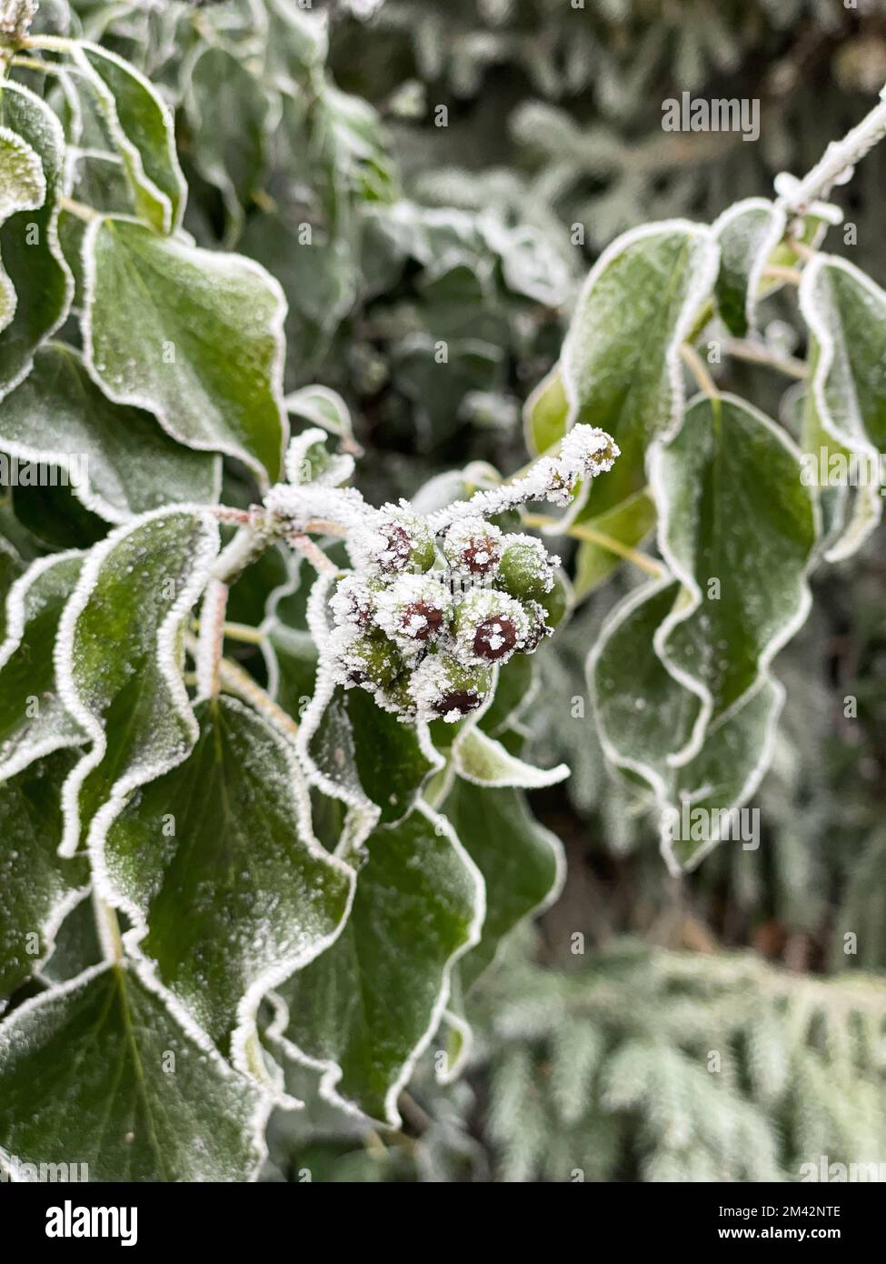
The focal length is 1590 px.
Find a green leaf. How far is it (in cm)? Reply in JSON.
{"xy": [226, 872], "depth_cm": 20.7}
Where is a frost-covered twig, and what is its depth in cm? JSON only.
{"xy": [539, 479], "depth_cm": 17.9}
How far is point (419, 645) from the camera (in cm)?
17.3
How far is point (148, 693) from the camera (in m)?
0.198
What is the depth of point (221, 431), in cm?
21.9
